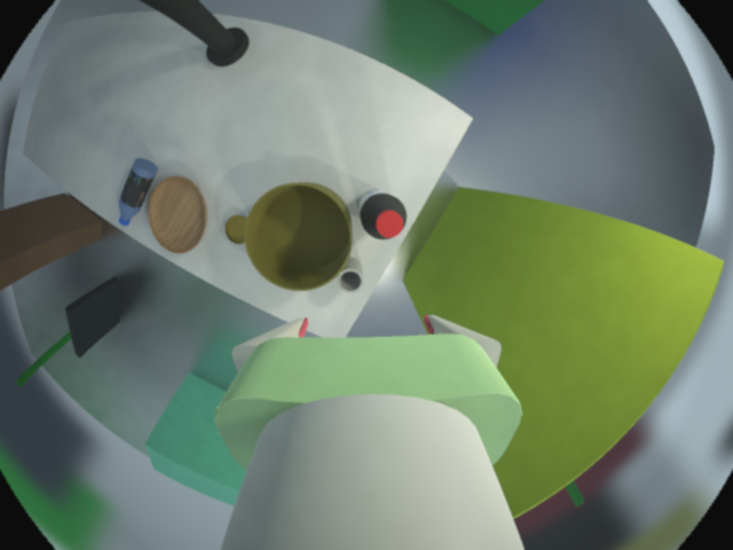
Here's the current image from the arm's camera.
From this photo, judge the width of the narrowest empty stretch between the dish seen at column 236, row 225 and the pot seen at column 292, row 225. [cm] about 2.4 cm
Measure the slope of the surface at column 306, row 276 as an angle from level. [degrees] about 89°
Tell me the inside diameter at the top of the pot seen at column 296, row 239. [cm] about 16.3 cm
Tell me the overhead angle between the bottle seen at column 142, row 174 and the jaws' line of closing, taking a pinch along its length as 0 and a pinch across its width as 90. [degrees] about 47°
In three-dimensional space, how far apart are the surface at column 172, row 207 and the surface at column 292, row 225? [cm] about 28.2 cm
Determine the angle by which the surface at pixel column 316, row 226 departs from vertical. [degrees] about 90°
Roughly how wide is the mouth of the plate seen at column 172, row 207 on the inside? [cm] about 15.9 cm
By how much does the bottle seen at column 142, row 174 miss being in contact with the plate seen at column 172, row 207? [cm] about 1.5 cm
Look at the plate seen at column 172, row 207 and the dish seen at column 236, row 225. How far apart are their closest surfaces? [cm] about 4.1 cm
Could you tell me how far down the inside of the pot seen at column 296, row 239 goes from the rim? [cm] about 9.0 cm
